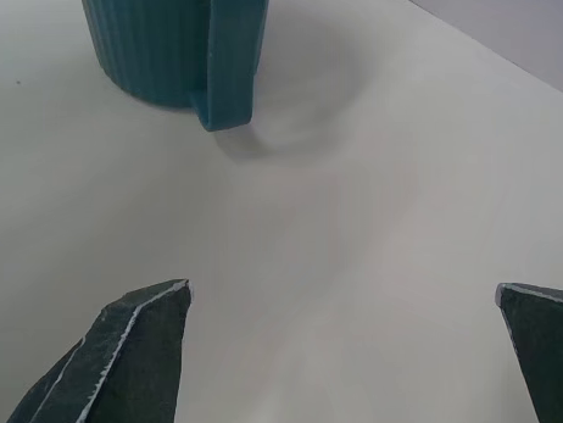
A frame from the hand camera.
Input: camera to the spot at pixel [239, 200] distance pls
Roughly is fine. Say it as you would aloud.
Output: nineteen centimetres
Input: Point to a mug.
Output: [176, 23]
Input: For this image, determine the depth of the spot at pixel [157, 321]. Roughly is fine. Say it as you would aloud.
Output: eight centimetres
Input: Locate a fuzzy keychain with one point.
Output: not visible
